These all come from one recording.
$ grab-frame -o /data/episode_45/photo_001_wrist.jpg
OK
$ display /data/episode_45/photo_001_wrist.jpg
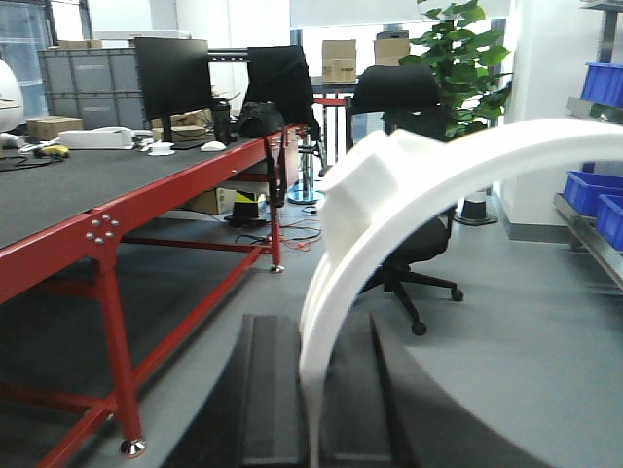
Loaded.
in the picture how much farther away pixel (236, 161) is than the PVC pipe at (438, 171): Close to 1.98m.
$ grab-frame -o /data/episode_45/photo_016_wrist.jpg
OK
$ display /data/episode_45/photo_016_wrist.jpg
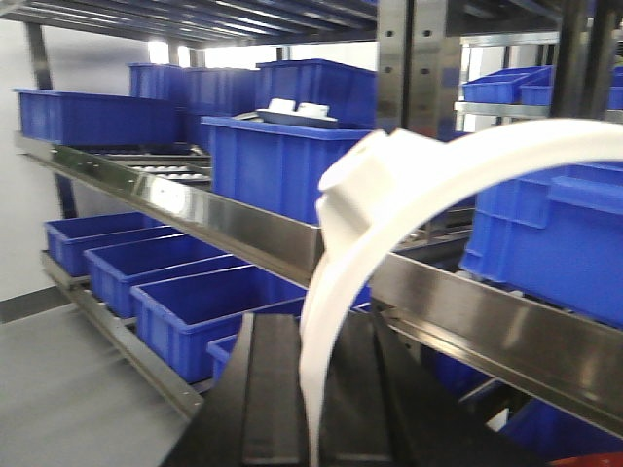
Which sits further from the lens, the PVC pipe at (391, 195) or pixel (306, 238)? Pixel (306, 238) is farther.
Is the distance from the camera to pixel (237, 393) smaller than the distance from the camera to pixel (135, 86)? yes
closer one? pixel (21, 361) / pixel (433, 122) It's pixel (433, 122).
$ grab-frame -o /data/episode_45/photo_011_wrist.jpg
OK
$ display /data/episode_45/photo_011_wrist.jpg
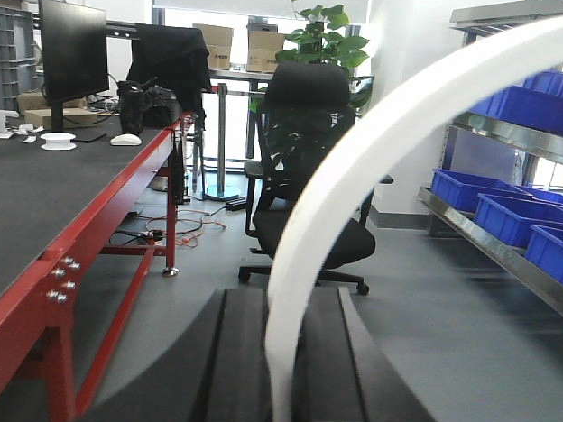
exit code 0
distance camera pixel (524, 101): Pixel (524, 101) sits about 2.08m away.
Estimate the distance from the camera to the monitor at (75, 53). Maybe 1.48m.
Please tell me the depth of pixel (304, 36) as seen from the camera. Close to 2.97m.
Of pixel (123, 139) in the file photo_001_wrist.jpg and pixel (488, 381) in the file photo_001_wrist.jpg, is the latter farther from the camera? no
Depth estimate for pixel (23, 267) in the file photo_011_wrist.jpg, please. Roughly 0.74m from the viewpoint.
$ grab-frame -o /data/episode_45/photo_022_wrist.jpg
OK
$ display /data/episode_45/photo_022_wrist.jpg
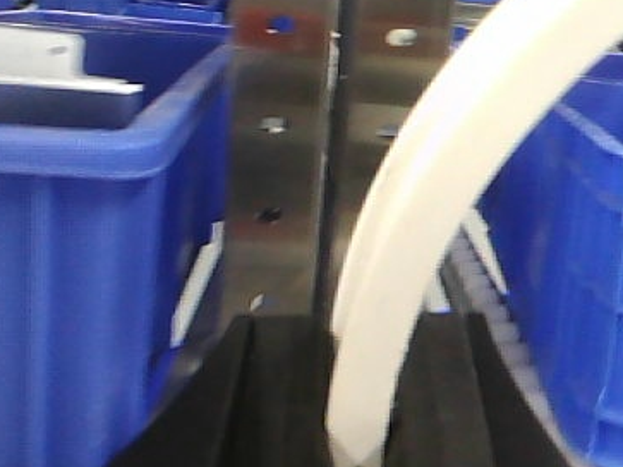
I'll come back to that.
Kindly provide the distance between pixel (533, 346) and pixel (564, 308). ~0.08m
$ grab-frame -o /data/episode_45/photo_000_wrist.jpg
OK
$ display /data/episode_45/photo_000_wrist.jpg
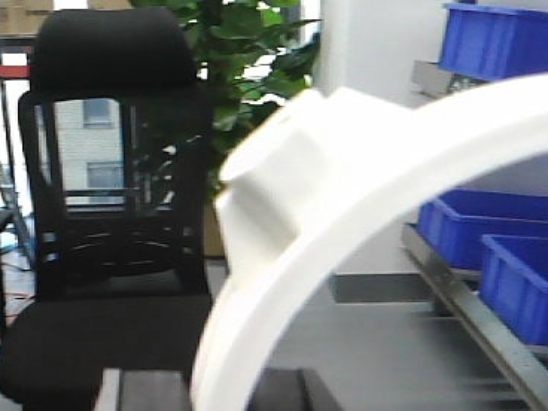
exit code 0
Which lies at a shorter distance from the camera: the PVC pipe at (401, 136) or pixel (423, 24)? Going with the PVC pipe at (401, 136).
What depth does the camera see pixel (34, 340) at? Roughly 1.56m from the viewpoint.
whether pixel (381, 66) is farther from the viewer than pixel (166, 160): yes
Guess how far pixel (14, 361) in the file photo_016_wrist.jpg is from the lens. Pixel (14, 361) in the file photo_016_wrist.jpg sits about 2.11m away.
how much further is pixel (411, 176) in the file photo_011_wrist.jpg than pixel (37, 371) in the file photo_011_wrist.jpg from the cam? Depth difference is 2.01m.
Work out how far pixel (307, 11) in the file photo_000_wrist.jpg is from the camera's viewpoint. Maybe 3.13m.
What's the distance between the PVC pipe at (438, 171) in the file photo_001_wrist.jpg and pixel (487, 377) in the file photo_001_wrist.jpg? Around 1.87m, point to point.
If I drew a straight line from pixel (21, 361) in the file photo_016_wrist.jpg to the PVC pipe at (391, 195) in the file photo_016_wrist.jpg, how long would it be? They're about 2.47m apart.
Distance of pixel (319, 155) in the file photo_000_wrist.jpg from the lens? Estimated at 0.09m.
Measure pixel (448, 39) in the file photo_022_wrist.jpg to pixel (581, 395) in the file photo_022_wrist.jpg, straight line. Roughly 0.20m in a straight line.
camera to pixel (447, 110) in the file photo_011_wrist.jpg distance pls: It's 0.08m away.
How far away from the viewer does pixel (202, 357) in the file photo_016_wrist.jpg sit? Its depth is about 1.34m.
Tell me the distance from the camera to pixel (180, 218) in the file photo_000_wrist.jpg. About 1.84m from the camera.
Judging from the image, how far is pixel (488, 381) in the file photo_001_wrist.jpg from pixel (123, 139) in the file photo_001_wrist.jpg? approx 1.79m
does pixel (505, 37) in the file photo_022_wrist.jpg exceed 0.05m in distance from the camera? yes
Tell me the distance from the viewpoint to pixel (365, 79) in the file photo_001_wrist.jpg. Around 2.24m.
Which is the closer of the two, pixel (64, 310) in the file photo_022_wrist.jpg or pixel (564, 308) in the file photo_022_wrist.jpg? The closer one is pixel (64, 310) in the file photo_022_wrist.jpg.
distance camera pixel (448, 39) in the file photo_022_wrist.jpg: The camera is 0.40m from pixel (448, 39) in the file photo_022_wrist.jpg.
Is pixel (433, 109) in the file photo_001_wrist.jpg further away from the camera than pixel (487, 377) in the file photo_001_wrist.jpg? yes
